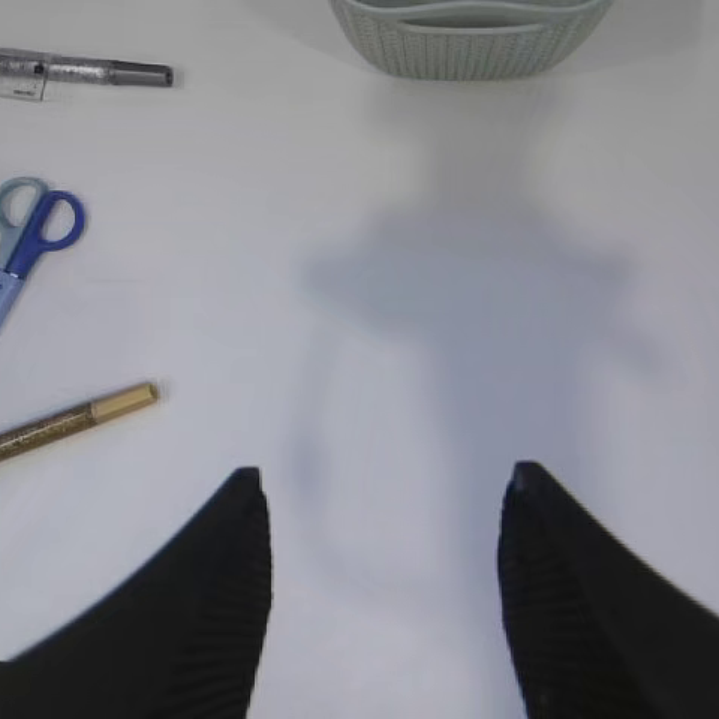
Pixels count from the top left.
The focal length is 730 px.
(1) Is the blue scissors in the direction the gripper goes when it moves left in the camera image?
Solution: yes
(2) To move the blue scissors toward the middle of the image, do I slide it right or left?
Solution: right
